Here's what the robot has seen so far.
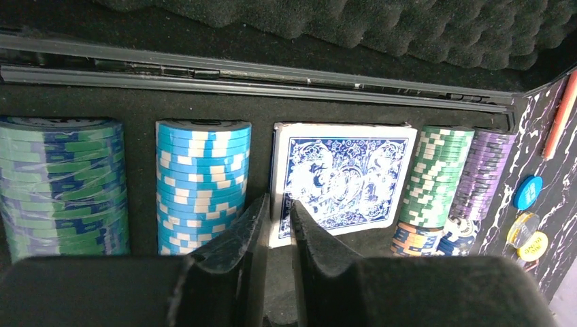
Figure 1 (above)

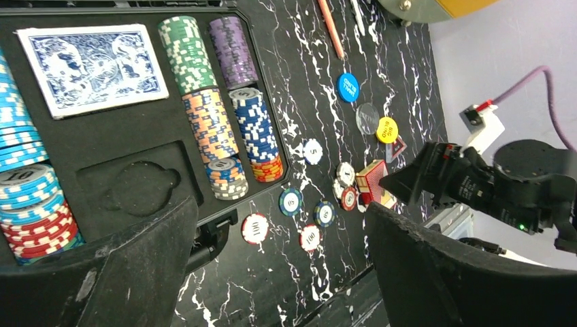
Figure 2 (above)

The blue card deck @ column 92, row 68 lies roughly 20 centimetres from the fingertips.
